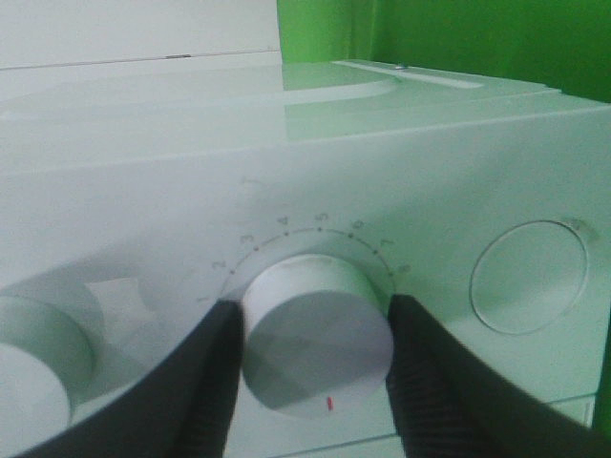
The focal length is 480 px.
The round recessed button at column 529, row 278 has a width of 0.035 metres.
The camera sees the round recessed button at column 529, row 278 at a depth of 0.132 metres.
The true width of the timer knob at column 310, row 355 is 0.033 metres.
